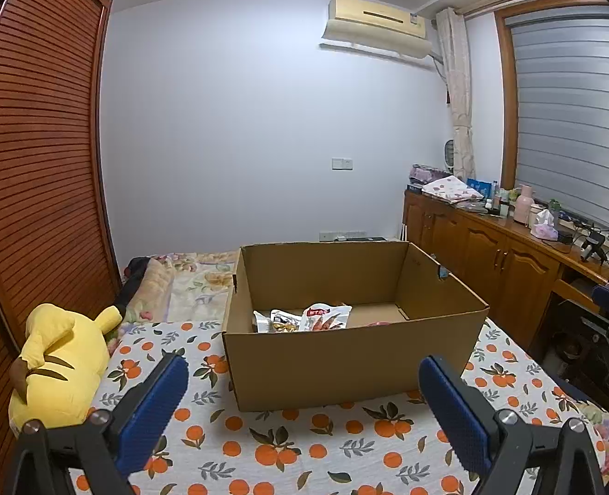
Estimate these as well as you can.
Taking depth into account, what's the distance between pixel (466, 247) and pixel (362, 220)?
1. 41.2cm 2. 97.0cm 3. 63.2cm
2. 97.0cm
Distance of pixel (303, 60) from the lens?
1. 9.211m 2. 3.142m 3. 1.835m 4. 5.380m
3. 1.835m
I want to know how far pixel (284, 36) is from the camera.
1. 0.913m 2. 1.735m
2. 1.735m
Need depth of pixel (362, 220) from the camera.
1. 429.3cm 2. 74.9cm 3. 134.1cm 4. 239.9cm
4. 239.9cm
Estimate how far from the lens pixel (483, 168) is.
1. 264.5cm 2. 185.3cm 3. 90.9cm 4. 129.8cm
2. 185.3cm
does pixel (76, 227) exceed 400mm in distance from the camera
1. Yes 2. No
1. Yes
